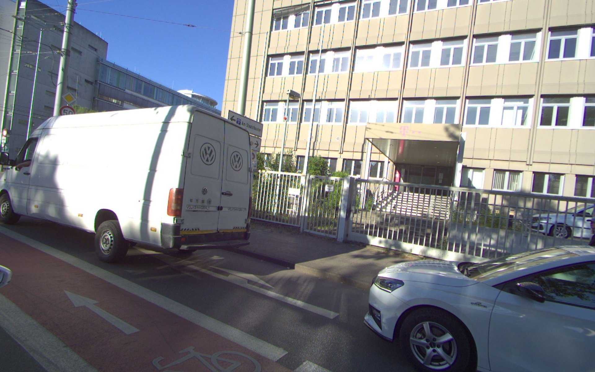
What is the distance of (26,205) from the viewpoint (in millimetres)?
6424

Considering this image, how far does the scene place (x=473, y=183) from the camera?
934 inches

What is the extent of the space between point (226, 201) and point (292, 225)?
559 cm

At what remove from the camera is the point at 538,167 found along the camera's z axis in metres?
21.5

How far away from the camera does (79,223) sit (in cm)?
549

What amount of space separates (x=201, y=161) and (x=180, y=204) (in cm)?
74

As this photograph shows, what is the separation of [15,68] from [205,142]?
212 ft

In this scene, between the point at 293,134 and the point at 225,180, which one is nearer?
the point at 225,180

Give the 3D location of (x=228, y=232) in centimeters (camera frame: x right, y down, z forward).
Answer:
(-123, 64, 539)

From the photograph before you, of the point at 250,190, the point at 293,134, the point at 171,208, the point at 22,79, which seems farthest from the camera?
the point at 22,79

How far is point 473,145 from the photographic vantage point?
76.7 ft

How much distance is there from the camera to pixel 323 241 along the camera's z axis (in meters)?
9.64

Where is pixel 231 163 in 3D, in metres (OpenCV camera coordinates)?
(-1.20, -0.53, 5.42)

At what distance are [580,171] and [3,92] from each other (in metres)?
74.5

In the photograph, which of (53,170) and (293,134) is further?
(293,134)

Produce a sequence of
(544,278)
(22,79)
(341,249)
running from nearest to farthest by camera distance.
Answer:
(544,278) < (341,249) < (22,79)

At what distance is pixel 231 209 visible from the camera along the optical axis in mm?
5482

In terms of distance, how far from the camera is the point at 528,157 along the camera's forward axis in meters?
21.7

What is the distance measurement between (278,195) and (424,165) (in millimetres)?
17861

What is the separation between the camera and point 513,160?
2215 cm

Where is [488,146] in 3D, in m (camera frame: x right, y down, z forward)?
(14.23, -3.46, 22.96)

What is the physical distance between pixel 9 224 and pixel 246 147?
593 centimetres
